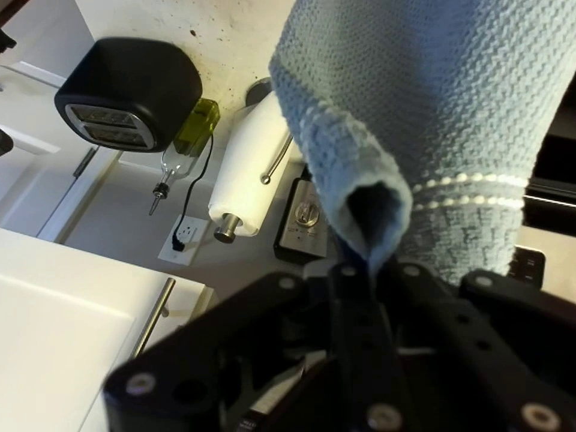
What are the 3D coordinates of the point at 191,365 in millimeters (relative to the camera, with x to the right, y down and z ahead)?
(-20, 31, 90)

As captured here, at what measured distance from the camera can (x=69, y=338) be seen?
56.7 centimetres

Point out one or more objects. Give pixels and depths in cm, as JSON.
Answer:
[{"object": "paper towel roll", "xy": [249, 168], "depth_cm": 80.6}]

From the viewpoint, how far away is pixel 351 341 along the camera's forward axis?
0.299ft

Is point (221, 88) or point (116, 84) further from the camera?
point (221, 88)

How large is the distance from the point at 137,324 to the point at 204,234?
1.449 ft

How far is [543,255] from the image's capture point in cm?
80.3

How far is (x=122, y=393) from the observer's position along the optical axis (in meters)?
0.081

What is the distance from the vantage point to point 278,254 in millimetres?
901

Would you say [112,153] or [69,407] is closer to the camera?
[69,407]

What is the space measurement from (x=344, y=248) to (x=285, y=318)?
40mm

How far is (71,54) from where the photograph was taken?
128.0cm

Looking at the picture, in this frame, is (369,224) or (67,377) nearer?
(369,224)

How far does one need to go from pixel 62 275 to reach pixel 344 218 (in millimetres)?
586

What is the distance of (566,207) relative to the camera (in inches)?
34.51

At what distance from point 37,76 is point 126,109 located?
24.71 inches

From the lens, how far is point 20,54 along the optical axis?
1.260 m

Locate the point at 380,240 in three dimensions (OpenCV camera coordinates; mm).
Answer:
(28, 8, 135)
